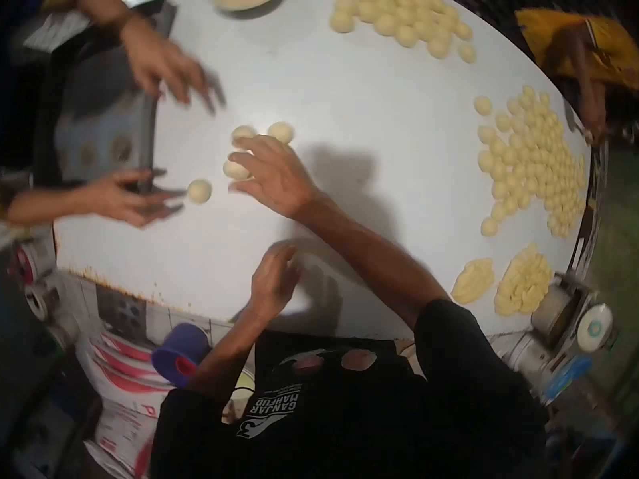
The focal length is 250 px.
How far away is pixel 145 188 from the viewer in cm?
39.0

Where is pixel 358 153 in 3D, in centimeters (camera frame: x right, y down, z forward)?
(8.1, -17.4, 47.3)

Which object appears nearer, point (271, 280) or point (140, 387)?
point (271, 280)

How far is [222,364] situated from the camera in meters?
0.359

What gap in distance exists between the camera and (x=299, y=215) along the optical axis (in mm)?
355

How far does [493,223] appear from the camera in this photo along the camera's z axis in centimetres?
53.5

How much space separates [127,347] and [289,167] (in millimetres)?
1780

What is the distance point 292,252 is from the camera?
44.0cm

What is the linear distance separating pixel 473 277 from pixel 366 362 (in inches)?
17.14

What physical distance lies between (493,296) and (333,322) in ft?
1.788

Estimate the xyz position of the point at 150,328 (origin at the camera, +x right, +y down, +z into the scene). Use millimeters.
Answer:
(-1180, 636, 1337)

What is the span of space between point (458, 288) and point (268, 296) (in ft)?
1.647

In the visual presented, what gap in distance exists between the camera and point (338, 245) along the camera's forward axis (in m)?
0.361

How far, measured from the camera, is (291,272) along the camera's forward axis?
1.418 feet

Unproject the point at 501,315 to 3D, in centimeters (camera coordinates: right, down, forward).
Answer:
(66.2, 27.8, 67.5)

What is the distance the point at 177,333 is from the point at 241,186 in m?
1.437

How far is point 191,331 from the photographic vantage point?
1.388m

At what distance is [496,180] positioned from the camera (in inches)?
20.00

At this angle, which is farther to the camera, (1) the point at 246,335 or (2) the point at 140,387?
(2) the point at 140,387

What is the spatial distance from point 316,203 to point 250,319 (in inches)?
9.93
